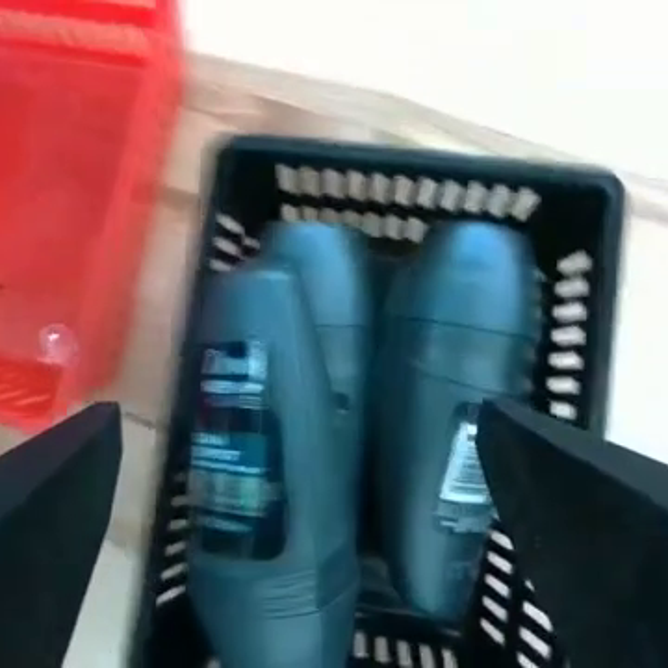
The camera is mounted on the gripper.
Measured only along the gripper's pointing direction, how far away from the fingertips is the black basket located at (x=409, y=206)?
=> 8.9 centimeters forward.
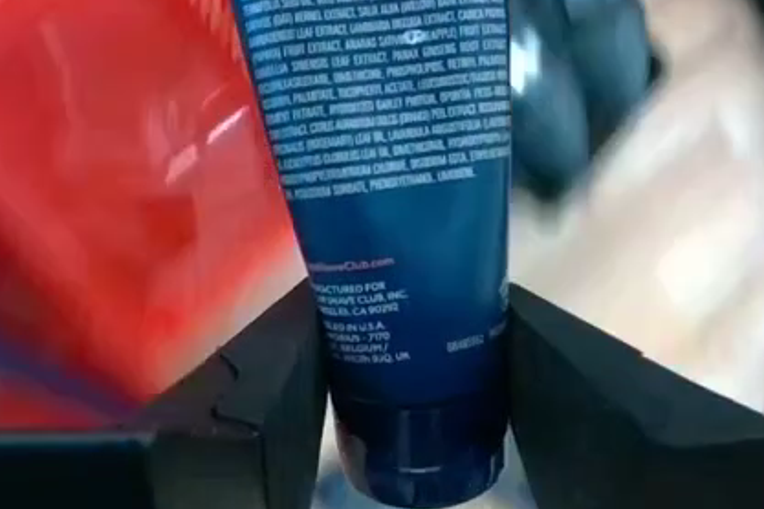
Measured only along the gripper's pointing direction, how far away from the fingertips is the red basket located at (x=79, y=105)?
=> 12.9 centimeters forward.
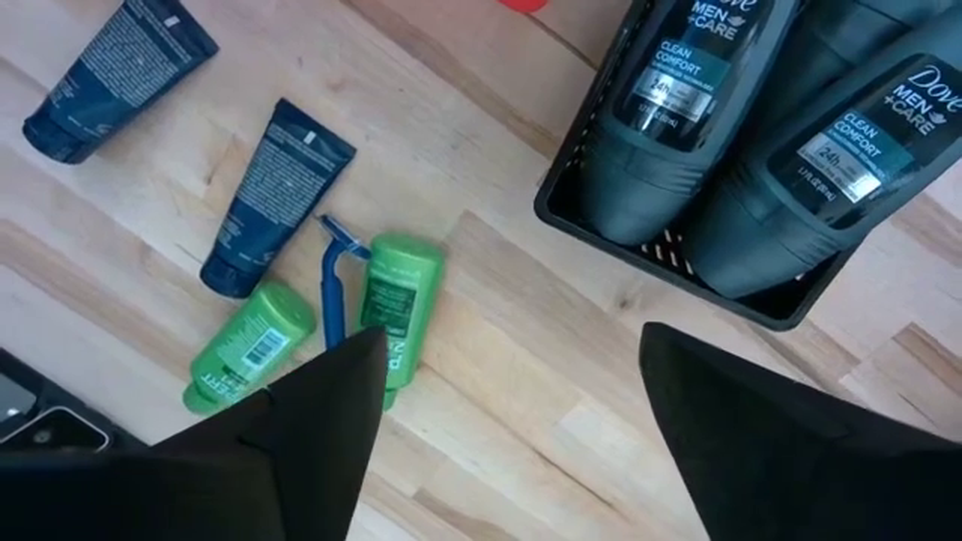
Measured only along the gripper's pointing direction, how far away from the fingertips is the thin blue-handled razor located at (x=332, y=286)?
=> 13.6 centimeters forward.
